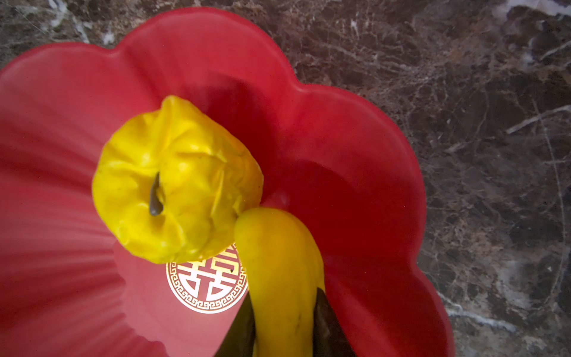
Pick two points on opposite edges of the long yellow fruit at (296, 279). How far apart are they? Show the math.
True span ~ 3.4 cm
Edge pixels: (248, 288), (324, 275)
Apparent span = sqrt((324 - 248)**2 + (288 - 275)**2) = 77 px
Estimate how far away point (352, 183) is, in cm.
10.5
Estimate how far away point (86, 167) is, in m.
0.124
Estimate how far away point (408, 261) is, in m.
0.086
